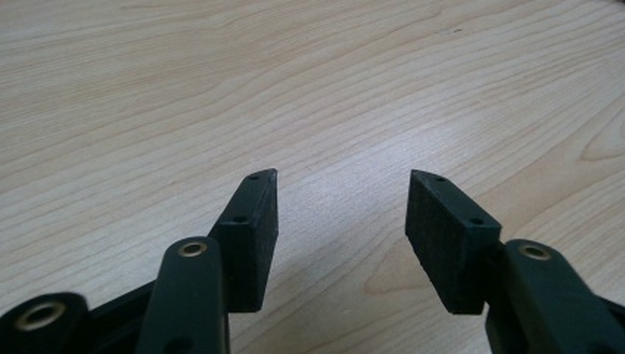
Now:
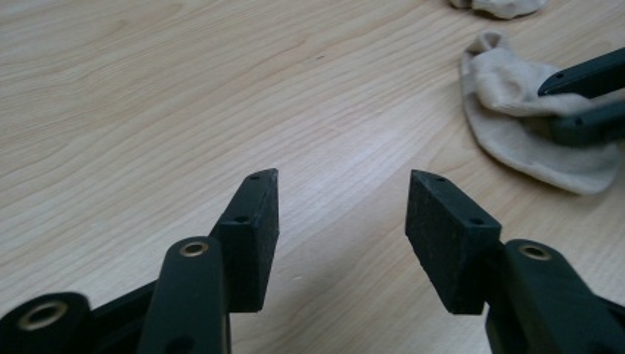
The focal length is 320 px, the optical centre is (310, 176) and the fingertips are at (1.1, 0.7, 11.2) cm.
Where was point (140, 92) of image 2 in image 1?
[283, 43]
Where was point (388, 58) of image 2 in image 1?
[530, 38]
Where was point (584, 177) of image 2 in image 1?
out of view
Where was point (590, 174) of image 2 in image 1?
out of view
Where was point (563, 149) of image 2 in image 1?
out of view
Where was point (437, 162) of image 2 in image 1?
[592, 148]
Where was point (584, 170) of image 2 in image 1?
out of view
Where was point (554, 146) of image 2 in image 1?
out of view
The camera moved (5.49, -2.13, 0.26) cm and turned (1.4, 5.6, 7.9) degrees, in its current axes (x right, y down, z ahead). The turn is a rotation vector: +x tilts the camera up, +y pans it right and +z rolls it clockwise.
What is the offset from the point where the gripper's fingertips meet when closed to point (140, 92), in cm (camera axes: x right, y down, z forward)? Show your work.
Match in image 1: (283, 43)
Lens distortion: small
With the camera's turn undone = (283, 43) rotated by (-1.4, -5.6, -7.9) degrees = (234, 57)
Parallax in x = 234 - 140 = 94 px
Pixels from centre = 234 - 310 = -76 px
Depth = (focal length × move right - pixels from centre × move ahead) / parallax = (320 × 5.49 - (-76) × 0.26) / 94 = (1756.8 - (-19.76)) / 94 = 1776.56 / 94 = 18.9 cm
Right of the camera = (x - centre x) × depth / focal length = (140 - 310) × 18.9 / 320 = -10.0 cm
Down from the camera = (y - centre y) × depth / focal length = (92 - 176) × 18.9 / 320 = -5.0 cm
From the fingertips = (right, down, depth) - fingertips = (-10.0, -5.0, 18.9) - (1.1, 0.7, 11.2) = (-11.1, -5.7, 7.7) cm
Would the fingertips close on that exact spot? no
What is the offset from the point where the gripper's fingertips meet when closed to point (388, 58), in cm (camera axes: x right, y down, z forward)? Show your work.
Match in image 1: (530, 38)
Lens distortion: small
With the camera's turn undone = (530, 38) rotated by (-1.4, -5.6, -7.9) degrees = (466, 30)
Parallax in x = 466 - 388 = 78 px
Pixels from centre = 466 - 310 = 156 px
Depth = (focal length × move right - pixels from centre × move ahead) / parallax = (320 × 5.49 - 156 × 0.26) / 78 = (1756.8 - 40.56) / 78 = 1716.24 / 78 = 22.0 cm
Right of the camera = (x - centre x) × depth / focal length = (388 - 310) × 22.0 / 320 = 5.4 cm
Down from the camera = (y - centre y) × depth / focal length = (58 - 176) × 22.0 / 320 = -8.1 cm
From the fingertips = (right, down, depth) - fingertips = (5.4, -8.1, 22.0) - (1.1, 0.7, 11.2) = (4.3, -8.8, 10.8) cm
Would the fingertips close on that exact spot? no
